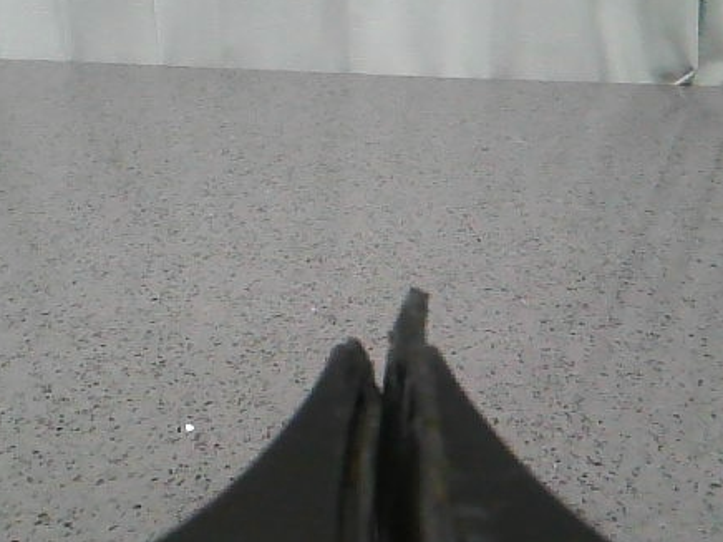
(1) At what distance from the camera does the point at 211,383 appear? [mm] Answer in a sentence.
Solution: The point at 211,383 is at a depth of 383 millimeters.
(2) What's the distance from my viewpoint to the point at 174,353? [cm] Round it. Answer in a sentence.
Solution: In camera coordinates, the point at 174,353 has a depth of 40 centimeters.
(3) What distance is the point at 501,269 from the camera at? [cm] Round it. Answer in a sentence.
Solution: The point at 501,269 sits 48 centimeters from the camera.
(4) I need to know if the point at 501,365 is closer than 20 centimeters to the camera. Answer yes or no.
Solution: No.
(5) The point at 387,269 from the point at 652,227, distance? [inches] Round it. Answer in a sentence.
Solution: The straight-line distance between the point at 387,269 and the point at 652,227 is 7 inches.
